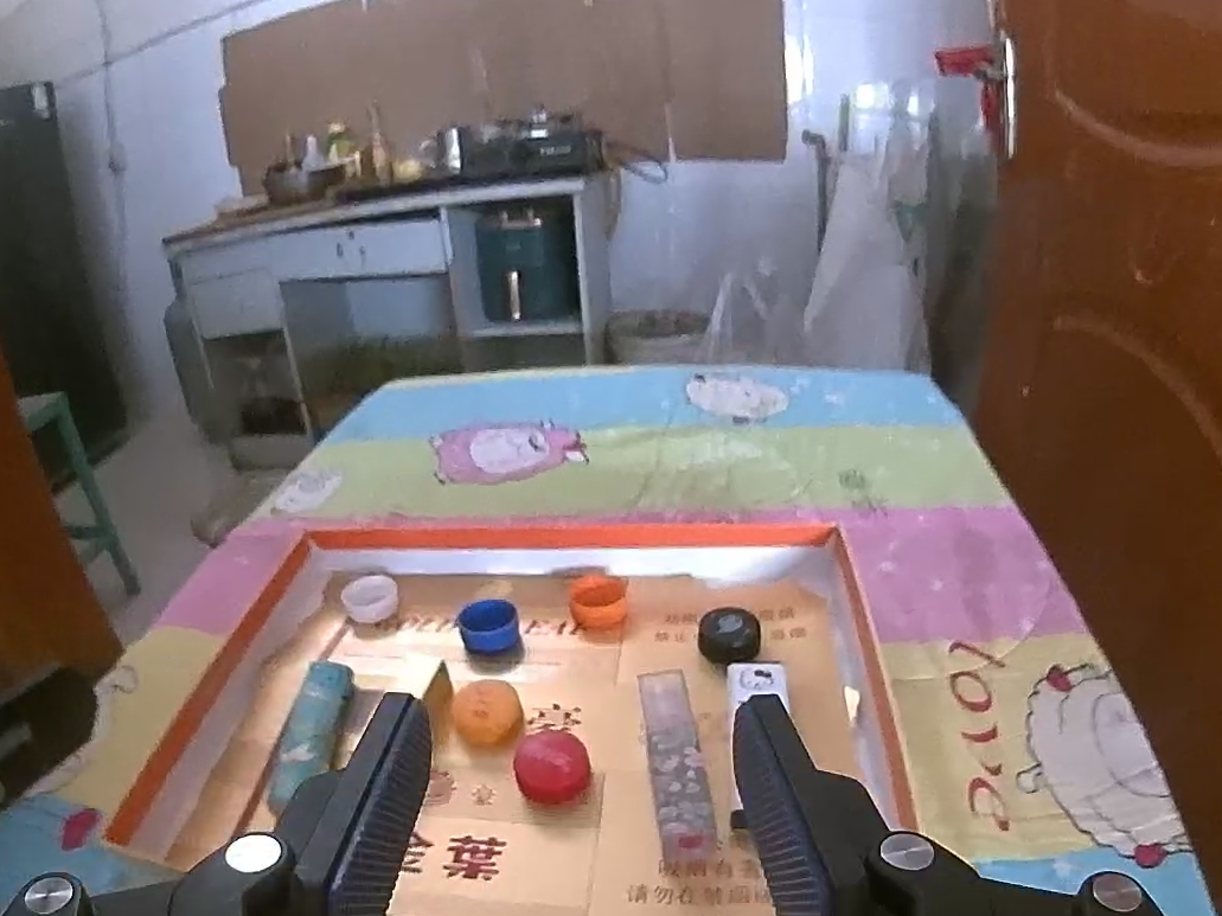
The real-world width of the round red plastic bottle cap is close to 30 mm.
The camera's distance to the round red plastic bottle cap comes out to 273 mm.
